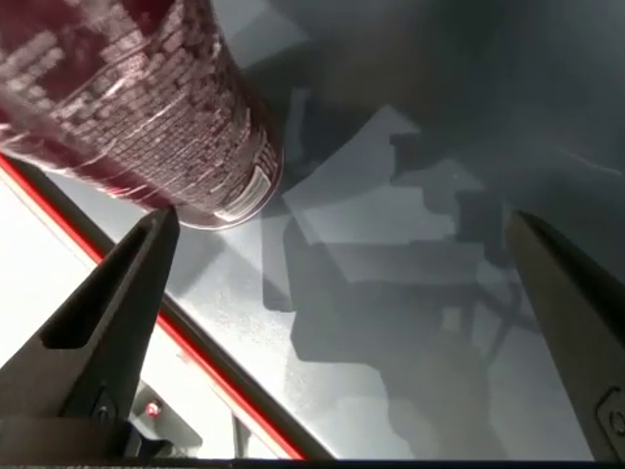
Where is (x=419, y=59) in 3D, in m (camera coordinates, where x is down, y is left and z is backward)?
(-0.094, -0.058, -0.227)

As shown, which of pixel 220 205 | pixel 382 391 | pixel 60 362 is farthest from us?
pixel 382 391

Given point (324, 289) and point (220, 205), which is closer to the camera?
point (220, 205)

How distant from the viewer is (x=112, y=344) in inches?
3.21

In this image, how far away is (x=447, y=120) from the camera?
0.22 meters

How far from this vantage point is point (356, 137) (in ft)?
0.73

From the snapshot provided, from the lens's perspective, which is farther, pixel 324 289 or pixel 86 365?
pixel 324 289

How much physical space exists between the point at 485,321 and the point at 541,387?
40 mm

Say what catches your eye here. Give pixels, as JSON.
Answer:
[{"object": "can", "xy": [123, 106]}]

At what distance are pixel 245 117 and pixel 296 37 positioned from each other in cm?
11.9

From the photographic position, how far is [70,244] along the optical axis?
8.30 inches

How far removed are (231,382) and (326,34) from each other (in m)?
0.19

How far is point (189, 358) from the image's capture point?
20.2cm

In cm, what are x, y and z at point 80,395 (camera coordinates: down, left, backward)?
(2.6, 3.8, -6.9)

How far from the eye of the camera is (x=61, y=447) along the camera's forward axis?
5.8 cm

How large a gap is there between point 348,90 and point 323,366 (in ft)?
0.47

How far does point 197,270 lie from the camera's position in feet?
0.71

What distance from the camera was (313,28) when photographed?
9.19 inches
